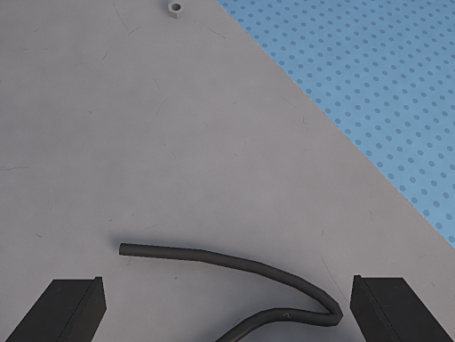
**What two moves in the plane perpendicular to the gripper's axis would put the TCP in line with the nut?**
1.4 inches to the left, then 3.7 inches up

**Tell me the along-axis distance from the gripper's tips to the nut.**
About 6.4 inches

